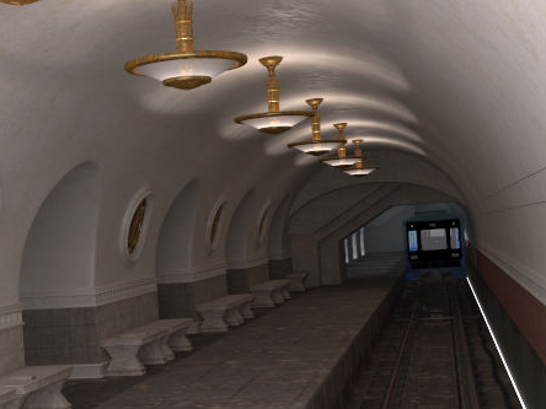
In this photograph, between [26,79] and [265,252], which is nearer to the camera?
[26,79]

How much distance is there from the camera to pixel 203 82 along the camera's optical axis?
887 centimetres

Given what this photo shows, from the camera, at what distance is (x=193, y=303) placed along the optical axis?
20640 millimetres

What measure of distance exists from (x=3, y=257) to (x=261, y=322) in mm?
11201

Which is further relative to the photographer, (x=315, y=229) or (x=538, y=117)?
(x=315, y=229)

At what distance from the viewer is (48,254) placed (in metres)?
14.8

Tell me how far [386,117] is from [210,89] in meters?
6.63

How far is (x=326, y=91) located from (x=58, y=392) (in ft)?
24.9

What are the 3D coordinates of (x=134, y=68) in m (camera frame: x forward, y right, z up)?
(8.71, -1.11, 1.10)

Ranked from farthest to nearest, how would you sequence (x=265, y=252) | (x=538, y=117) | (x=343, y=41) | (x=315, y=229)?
1. (x=315, y=229)
2. (x=265, y=252)
3. (x=343, y=41)
4. (x=538, y=117)

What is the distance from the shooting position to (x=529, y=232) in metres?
11.7

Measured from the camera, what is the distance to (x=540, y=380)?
535 inches

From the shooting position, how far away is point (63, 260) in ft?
48.5

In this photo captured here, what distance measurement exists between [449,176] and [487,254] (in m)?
5.90

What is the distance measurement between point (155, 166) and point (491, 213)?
626cm

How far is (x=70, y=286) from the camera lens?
1477cm

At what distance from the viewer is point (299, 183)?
31564 millimetres

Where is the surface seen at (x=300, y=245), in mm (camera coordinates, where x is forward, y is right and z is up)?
(34654, 854, -1284)

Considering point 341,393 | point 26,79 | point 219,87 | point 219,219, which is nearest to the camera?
point 26,79

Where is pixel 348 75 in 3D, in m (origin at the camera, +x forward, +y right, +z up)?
(15.08, 1.02, 1.76)

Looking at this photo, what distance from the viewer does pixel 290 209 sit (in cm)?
3306

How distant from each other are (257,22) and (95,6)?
8.06ft

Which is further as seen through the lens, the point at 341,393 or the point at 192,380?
the point at 341,393
